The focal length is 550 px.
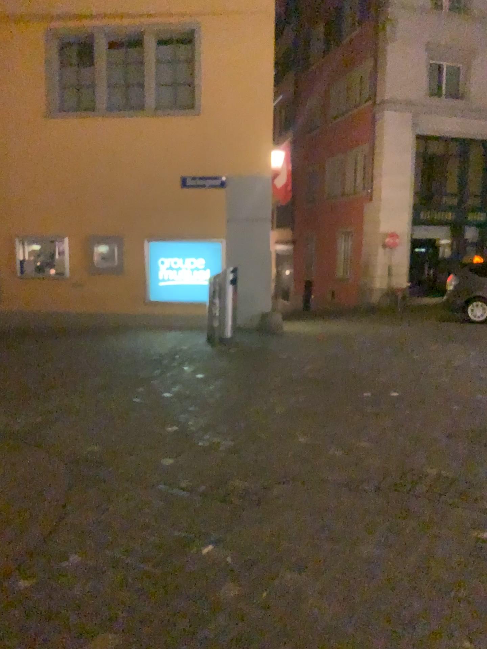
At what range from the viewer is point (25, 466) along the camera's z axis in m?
3.78

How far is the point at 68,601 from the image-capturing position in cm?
234

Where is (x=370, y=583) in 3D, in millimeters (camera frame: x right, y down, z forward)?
(567, 1180, 2422)

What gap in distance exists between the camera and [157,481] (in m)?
3.51

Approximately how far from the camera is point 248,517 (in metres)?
3.05

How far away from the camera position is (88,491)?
3381mm

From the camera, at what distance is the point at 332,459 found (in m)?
3.90

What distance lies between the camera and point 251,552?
2.68 metres

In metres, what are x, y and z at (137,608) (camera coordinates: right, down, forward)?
(-0.44, 1.21, 2.28)

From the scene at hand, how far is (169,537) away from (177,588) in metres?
0.44

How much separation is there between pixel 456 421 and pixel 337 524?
217 centimetres

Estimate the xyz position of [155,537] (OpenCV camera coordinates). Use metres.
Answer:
(-0.46, 1.14, 2.84)

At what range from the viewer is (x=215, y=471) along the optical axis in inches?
145

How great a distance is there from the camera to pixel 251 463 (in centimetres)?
381

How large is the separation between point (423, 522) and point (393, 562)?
47 cm
